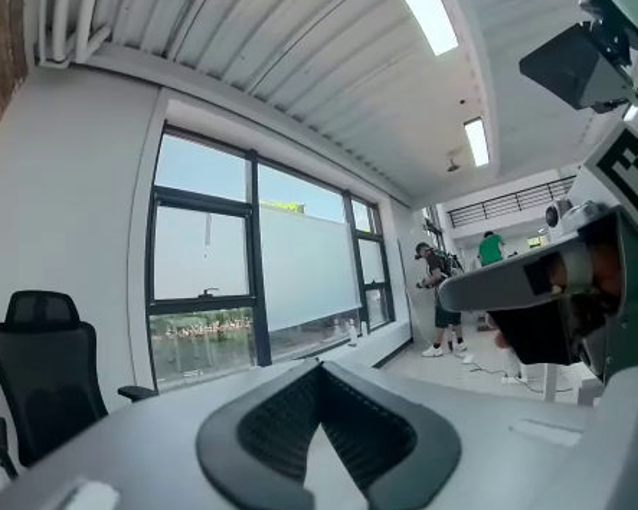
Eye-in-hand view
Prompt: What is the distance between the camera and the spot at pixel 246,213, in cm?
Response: 189.8 centimetres

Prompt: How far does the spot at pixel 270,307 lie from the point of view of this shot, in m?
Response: 1.939 metres

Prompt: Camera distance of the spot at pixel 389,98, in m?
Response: 1.887 metres

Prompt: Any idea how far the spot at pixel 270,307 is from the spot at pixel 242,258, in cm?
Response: 51.4 centimetres

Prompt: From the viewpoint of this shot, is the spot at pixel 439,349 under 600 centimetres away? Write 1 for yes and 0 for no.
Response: 1

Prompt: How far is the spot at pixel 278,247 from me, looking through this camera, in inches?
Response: 85.1 inches

